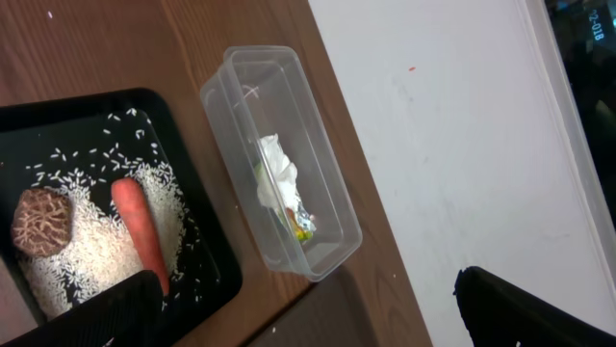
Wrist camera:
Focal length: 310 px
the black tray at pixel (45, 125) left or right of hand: Left.
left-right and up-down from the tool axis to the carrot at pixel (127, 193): 20 centimeters left / 9 centimeters down.
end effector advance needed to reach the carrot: 22 centimeters.
